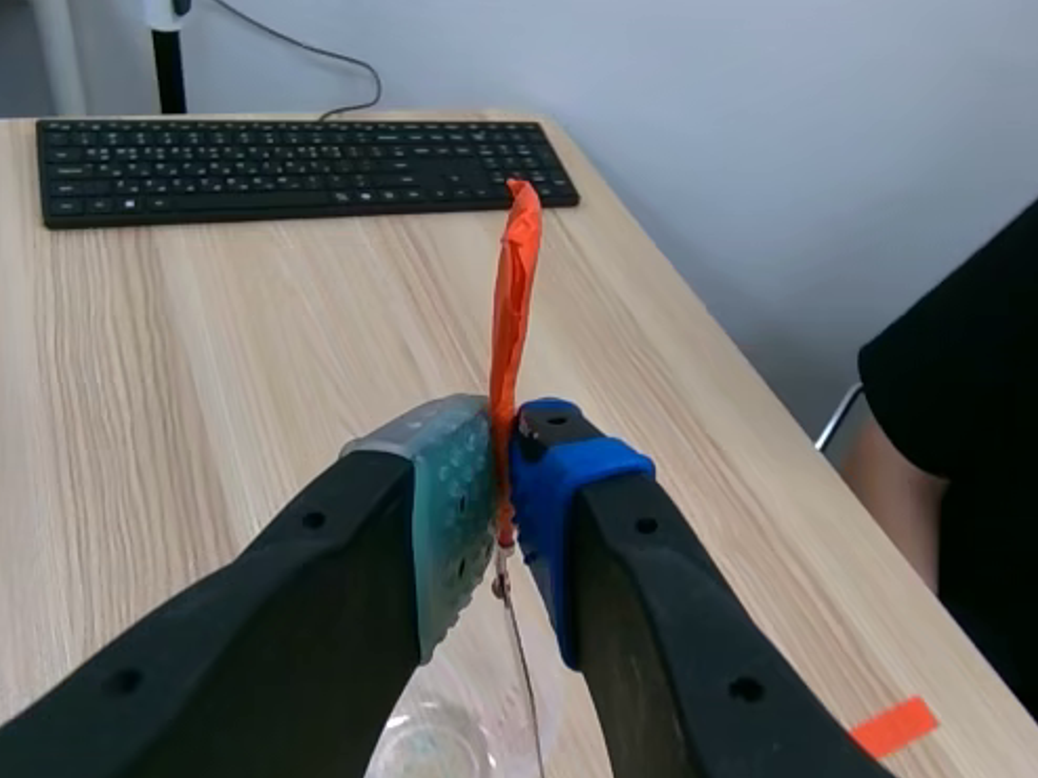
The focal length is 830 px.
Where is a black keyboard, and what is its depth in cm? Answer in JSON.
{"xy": [106, 173], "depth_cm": 60.4}
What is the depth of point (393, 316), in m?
0.600
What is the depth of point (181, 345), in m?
0.532
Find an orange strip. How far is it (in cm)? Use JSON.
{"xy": [910, 720], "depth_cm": 47.6}
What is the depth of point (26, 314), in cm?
51.9
